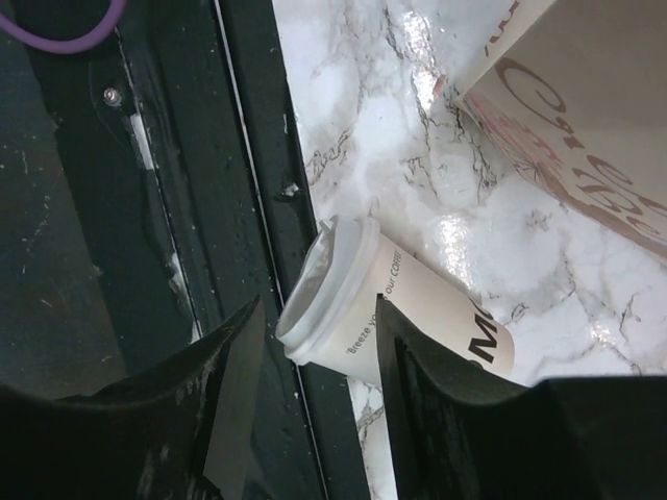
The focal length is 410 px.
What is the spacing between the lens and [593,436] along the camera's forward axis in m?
0.03

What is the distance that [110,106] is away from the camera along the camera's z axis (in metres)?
0.26

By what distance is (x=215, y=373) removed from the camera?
86 millimetres

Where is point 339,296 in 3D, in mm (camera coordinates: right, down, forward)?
(1, 21, 193)

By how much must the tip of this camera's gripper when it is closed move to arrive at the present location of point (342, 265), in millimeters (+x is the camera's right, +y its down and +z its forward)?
(9, -13, 48)

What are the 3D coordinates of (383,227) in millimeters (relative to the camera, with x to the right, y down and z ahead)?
(31, -16, 270)

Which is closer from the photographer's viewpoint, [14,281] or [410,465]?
[410,465]

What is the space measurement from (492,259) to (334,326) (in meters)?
0.13

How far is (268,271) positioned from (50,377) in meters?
0.19

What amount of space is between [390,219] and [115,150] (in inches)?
7.40

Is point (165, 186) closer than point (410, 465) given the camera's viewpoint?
No

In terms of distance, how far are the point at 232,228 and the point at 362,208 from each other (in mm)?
89

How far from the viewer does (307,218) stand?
276 mm

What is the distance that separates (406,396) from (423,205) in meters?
0.20

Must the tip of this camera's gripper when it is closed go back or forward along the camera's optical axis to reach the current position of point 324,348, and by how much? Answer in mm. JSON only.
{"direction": "forward", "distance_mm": 53}

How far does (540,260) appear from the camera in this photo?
0.27 m

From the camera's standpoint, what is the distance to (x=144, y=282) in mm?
287

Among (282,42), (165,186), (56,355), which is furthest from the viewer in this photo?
(56,355)

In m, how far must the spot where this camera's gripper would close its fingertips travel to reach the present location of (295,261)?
0.14

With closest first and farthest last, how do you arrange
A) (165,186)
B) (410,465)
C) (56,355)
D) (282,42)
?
(410,465)
(282,42)
(165,186)
(56,355)

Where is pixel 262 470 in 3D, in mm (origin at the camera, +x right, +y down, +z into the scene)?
(-57, 169, 314)

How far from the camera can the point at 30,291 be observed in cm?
29.4

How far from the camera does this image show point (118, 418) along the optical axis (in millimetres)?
48

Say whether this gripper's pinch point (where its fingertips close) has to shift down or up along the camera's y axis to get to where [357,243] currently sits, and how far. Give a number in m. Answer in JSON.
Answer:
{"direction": "up", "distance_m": 0.024}

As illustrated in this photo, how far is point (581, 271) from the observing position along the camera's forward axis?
266 mm

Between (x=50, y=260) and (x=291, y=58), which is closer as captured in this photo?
(x=291, y=58)

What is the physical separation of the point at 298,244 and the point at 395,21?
0.15 m
